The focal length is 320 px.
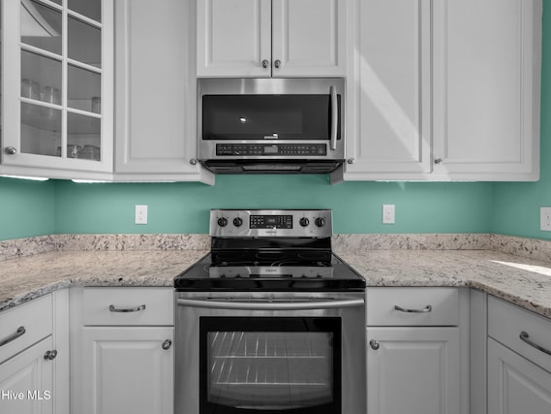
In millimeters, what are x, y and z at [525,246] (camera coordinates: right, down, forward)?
(1324, 211, 1705)

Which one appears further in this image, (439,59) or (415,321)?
(439,59)

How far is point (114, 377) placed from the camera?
1263mm

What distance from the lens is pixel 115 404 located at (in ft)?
4.15

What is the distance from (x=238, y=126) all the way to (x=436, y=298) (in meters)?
1.15

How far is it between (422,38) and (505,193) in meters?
1.01

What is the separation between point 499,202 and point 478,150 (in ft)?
1.61

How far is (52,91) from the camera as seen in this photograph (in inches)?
56.0

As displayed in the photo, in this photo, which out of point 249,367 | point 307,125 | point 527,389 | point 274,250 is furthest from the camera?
point 274,250

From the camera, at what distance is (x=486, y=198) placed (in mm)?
1982

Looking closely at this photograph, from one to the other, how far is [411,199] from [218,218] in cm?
118

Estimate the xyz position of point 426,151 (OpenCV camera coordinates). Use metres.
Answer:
(0.76, -0.28, 1.62)

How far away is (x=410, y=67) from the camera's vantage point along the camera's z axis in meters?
1.61

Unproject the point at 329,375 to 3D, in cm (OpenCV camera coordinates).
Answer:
(21, 67, 127)

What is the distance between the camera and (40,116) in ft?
4.50

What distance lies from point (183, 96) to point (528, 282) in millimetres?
1692

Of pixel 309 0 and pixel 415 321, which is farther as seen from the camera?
pixel 309 0

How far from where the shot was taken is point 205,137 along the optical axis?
1.56 meters

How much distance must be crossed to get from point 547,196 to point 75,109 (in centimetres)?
236

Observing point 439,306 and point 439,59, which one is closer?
point 439,306

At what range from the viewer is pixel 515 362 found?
1.06 metres

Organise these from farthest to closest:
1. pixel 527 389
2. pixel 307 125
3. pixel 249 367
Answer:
pixel 307 125
pixel 249 367
pixel 527 389

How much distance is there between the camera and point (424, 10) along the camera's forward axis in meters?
1.60
